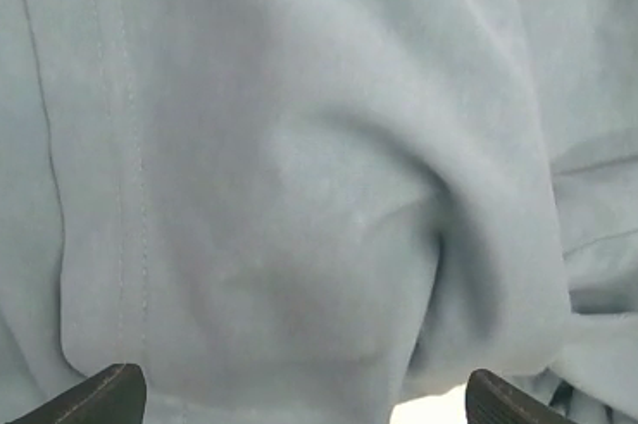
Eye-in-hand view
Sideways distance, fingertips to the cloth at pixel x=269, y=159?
0.3 in to the left
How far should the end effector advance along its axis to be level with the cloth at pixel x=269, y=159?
2.2 in
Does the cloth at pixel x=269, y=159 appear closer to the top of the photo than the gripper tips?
yes
